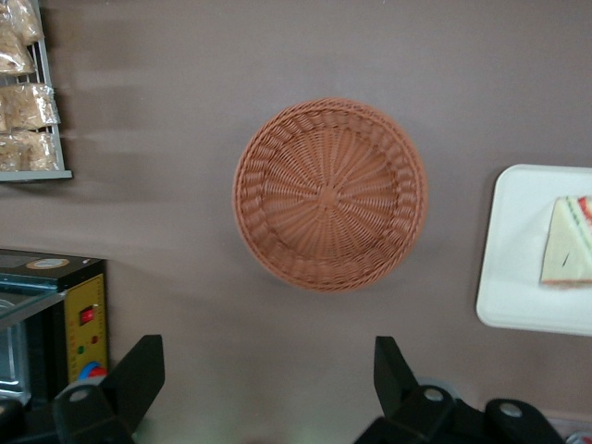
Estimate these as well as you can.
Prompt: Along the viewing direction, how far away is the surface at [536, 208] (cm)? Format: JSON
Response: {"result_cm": 56.0}

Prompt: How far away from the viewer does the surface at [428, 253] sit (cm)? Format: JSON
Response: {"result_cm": 59.3}

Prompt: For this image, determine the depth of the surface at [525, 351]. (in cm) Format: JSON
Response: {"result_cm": 60.4}

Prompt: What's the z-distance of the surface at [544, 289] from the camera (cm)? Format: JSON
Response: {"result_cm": 58.0}

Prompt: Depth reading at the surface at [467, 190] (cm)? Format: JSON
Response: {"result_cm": 56.8}

